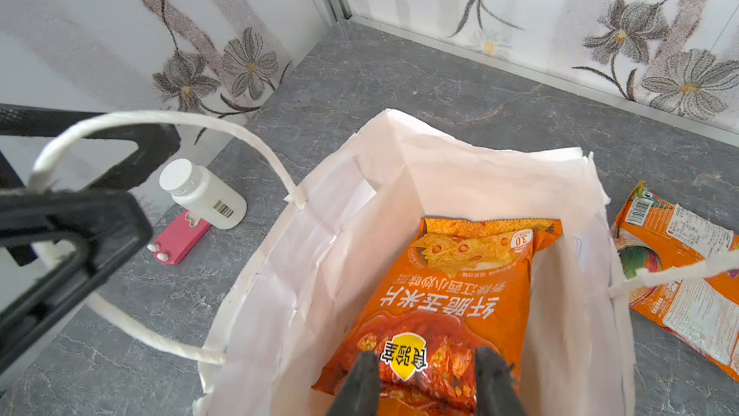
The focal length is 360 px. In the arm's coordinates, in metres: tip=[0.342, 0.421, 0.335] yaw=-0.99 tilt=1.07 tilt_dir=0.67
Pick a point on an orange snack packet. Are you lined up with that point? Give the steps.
Orange snack packet: at (450, 300)
Where the gripper would land if lowered straight down: (457, 397)
Error right in the image ≈ -0.002 m
Error up in the image ≈ 0.050 m
Image right, in the arm's axes = (cos(yaw), sin(yaw)) = (cos(-0.99), sin(-0.99)) = (0.549, -0.836)
Image up, in the arm's axes = (-sin(yaw), cos(yaw)) = (0.836, 0.549)
Move = error right × image right + error up × image up = -0.002 × (0.549, -0.836) + 0.050 × (0.836, 0.549) = (0.041, 0.029) m
Goal = tip + move = (0.342, 0.421) + (0.041, 0.029) = (0.383, 0.450) m
Distance to move = √(0.041² + 0.029²) = 0.050 m
Lined up (within 0.02 m)? 0.050 ≥ 0.02, so no
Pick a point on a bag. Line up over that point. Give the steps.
Bag: at (401, 174)
Where the gripper would land if lowered straight down: (457, 397)
Error right in the image ≈ -0.030 m
Error up in the image ≈ 0.126 m
Image right, in the arm's axes = (cos(yaw), sin(yaw)) = (cos(-0.99), sin(-0.99)) = (0.549, -0.836)
Image up, in the arm's axes = (-sin(yaw), cos(yaw)) = (0.836, 0.549)
Move = error right × image right + error up × image up = -0.030 × (0.549, -0.836) + 0.126 × (0.836, 0.549) = (0.089, 0.094) m
Goal = tip + move = (0.342, 0.421) + (0.089, 0.094) = (0.431, 0.515) m
Distance to move = √(0.089² + 0.094²) = 0.129 m
Lined up before moving (within 0.02 m)? 0.129 ≥ 0.02, so no
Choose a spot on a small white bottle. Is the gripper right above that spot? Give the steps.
Small white bottle: at (195, 187)
Where the gripper would land if lowered straight down: (457, 397)
Error right in the image ≈ -0.304 m
Error up in the image ≈ 0.210 m
Image right, in the arm's axes = (cos(yaw), sin(yaw)) = (cos(-0.99), sin(-0.99)) = (0.549, -0.836)
Image up, in the arm's axes = (-sin(yaw), cos(yaw)) = (0.836, 0.549)
Move = error right × image right + error up × image up = -0.304 × (0.549, -0.836) + 0.210 × (0.836, 0.549) = (0.009, 0.369) m
Goal = tip + move = (0.342, 0.421) + (0.009, 0.369) = (0.351, 0.790) m
Distance to move = √(0.009² + 0.369²) = 0.369 m
Lined up (within 0.02 m)? 0.369 ≥ 0.02, so no
